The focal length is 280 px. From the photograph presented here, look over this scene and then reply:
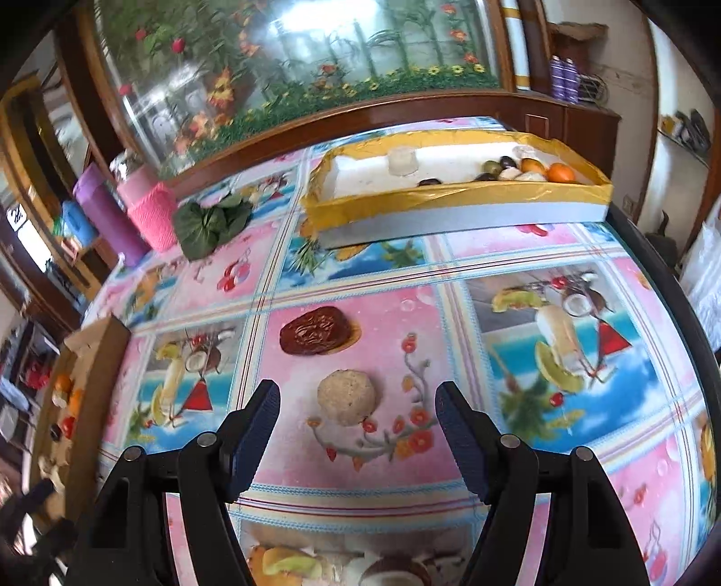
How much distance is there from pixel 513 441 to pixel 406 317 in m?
0.114

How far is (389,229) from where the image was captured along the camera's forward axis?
21.8cm

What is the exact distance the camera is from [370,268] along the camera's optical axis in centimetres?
21.4

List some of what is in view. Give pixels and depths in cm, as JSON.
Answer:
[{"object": "red date", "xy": [314, 337], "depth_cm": 16.1}, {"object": "counter", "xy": [518, 253], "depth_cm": 18.6}]

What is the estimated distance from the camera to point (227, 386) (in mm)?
176

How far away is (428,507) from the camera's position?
0.103 metres

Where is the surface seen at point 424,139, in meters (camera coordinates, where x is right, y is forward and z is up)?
(0.090, 0.306, 0.225)

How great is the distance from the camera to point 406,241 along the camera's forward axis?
225mm

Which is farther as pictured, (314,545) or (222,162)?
(222,162)

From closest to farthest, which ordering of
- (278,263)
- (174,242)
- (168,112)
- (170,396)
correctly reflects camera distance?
(170,396)
(278,263)
(174,242)
(168,112)

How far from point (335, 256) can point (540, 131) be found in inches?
49.87

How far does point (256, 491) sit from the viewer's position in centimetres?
12.5

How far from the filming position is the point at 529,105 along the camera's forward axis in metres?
0.766

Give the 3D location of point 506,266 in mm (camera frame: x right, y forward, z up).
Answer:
(111, 181, 33)

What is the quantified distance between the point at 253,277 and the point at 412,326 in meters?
0.157

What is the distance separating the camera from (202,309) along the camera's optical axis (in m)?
0.239

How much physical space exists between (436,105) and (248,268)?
109.6cm

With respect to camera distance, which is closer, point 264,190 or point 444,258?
point 444,258
